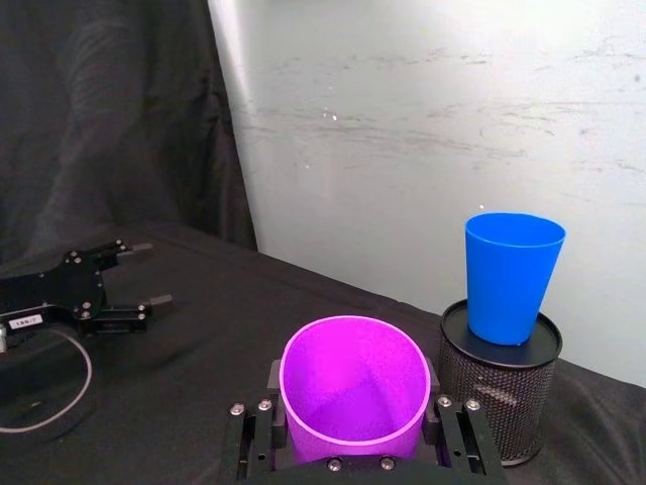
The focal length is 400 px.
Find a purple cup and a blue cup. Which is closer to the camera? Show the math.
Purple cup: at (355, 376), depth ≈ 17.0 cm
Blue cup: at (512, 248), depth ≈ 24.4 cm
Depths: 17.0 < 24.4
Closer: purple cup
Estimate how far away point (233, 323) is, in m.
0.49
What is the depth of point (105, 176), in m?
0.80
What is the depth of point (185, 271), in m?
0.62
